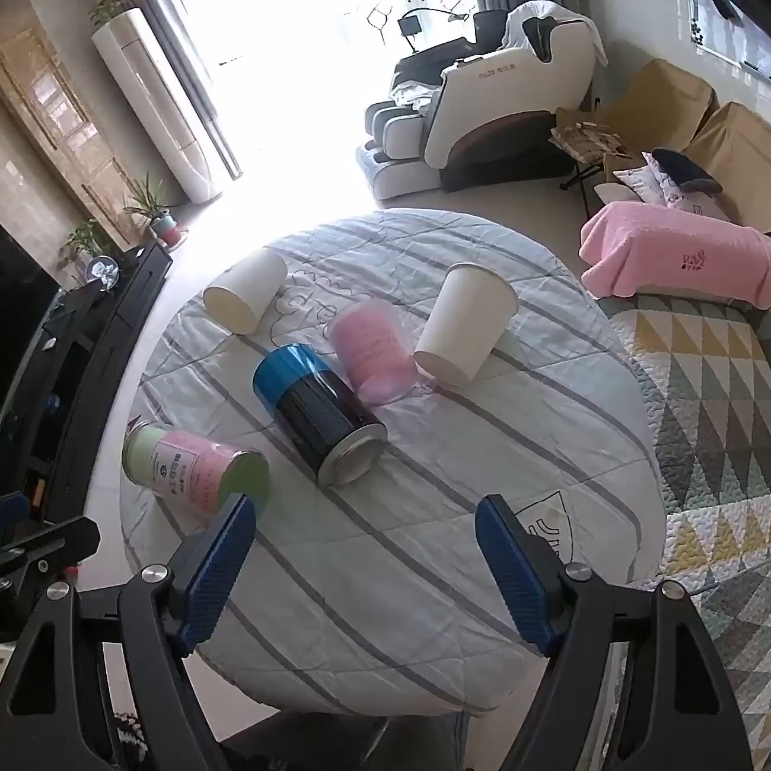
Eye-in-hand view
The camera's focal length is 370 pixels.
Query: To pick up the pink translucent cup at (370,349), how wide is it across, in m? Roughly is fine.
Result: 0.06 meters
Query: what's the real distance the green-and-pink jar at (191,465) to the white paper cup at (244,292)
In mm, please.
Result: 183 millimeters
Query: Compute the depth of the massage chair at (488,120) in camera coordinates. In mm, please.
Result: 1157 millimeters
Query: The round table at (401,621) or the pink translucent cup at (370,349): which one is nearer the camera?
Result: the round table
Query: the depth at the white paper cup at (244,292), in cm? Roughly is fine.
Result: 35 centimeters
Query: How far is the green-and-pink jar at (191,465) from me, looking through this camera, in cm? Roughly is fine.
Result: 26 centimeters
